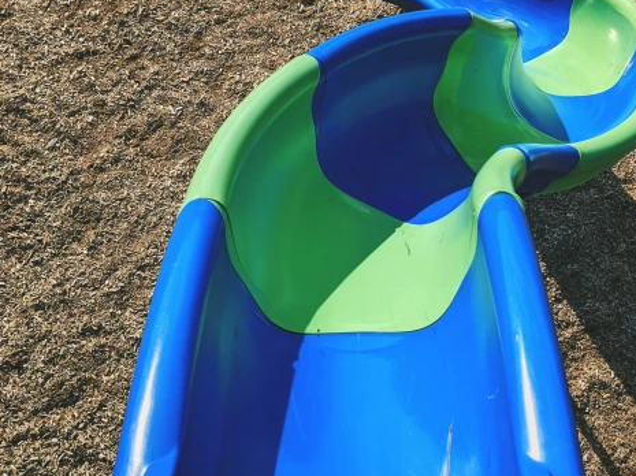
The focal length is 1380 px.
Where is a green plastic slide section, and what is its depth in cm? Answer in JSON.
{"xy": [328, 226], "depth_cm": 258.0}
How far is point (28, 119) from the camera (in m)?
3.329
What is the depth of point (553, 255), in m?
3.127
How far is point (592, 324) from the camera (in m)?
3.022
